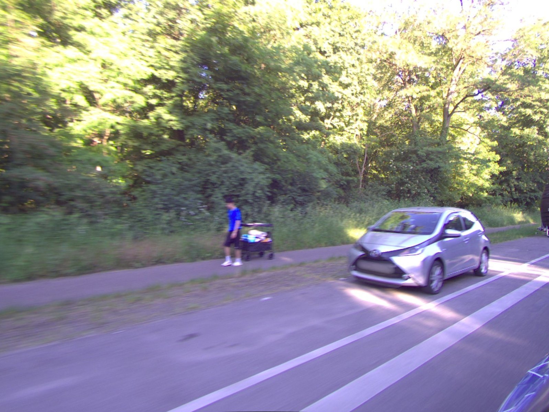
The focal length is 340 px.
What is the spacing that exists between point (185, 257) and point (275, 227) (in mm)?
3495

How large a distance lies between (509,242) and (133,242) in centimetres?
1390

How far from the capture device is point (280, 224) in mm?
11642

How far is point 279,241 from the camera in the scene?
1133 centimetres

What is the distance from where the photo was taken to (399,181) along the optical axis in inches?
958

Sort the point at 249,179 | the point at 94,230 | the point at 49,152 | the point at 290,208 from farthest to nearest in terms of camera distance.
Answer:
the point at 290,208 > the point at 249,179 > the point at 49,152 > the point at 94,230

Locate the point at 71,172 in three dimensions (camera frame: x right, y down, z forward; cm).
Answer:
(-545, -86, 898)

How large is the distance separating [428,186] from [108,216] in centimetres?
2207

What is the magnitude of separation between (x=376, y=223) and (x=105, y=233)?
650 cm

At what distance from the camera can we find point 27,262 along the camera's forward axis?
6738mm

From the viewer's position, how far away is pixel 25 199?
8.69 meters

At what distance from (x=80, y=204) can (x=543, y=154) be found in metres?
40.8

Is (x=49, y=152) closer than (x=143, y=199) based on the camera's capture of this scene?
Yes

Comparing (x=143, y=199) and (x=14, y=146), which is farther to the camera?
(x=143, y=199)

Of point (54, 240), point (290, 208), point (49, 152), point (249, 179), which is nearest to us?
point (54, 240)

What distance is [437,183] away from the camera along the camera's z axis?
2412 centimetres

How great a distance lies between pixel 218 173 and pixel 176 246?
3.35m

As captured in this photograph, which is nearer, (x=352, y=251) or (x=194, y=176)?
(x=352, y=251)

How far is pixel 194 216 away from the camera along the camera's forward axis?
1037cm

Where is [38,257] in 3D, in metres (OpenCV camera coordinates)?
(-4.87, 1.02, 6.91)

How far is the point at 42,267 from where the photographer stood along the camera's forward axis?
6.89 m

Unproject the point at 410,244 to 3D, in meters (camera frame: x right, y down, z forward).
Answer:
(2.33, 0.64, 5.89)

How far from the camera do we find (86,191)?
884 centimetres
